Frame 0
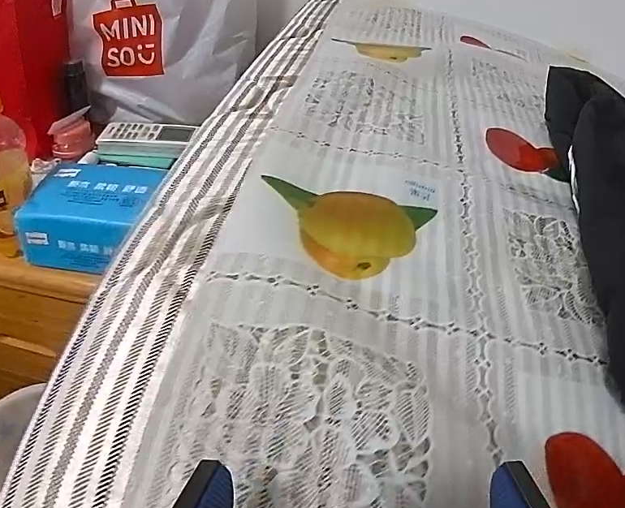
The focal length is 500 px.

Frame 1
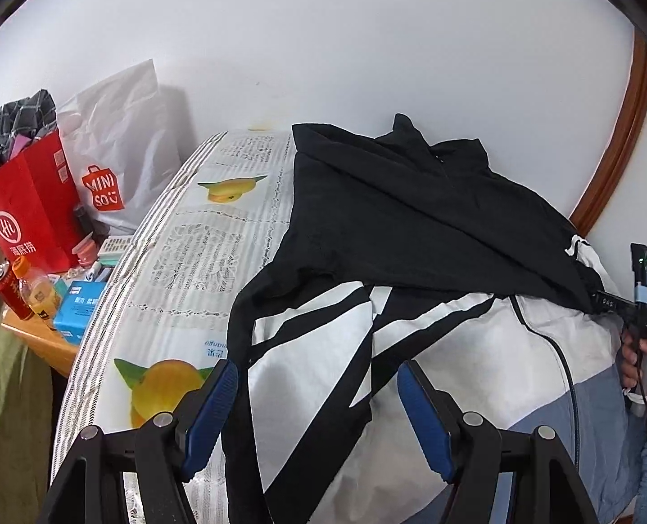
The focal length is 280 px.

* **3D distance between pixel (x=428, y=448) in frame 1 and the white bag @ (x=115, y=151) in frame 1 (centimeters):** 51.2
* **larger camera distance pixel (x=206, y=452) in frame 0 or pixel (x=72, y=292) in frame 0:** pixel (x=72, y=292) in frame 0
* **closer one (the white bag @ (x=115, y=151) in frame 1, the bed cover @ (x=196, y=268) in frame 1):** bed cover
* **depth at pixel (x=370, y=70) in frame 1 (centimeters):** 39.2
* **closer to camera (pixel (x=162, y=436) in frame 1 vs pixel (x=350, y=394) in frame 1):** pixel (x=162, y=436) in frame 1
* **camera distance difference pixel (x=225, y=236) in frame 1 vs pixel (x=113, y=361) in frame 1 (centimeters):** 10.3
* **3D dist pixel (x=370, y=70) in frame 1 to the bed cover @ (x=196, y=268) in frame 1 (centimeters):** 42.4
